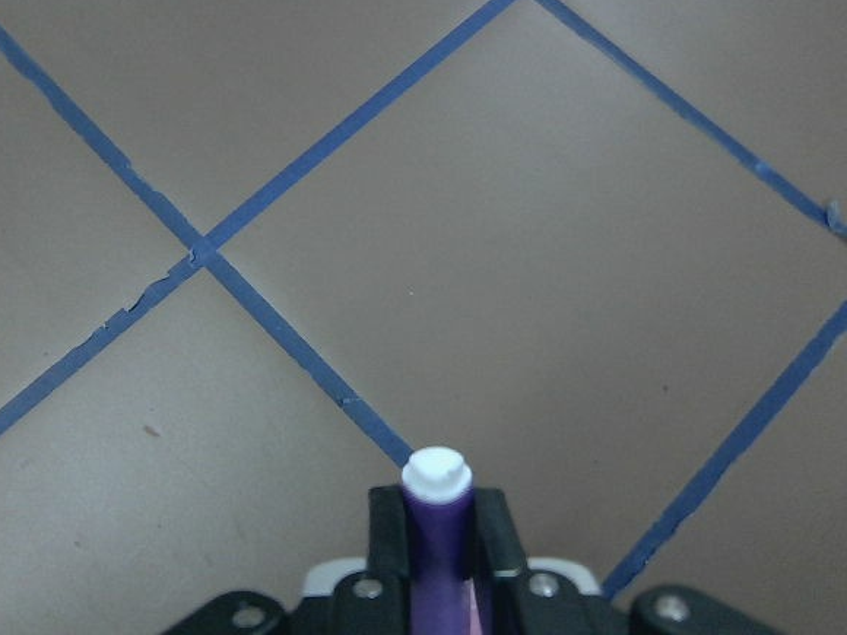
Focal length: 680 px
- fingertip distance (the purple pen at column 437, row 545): 1.5 cm.
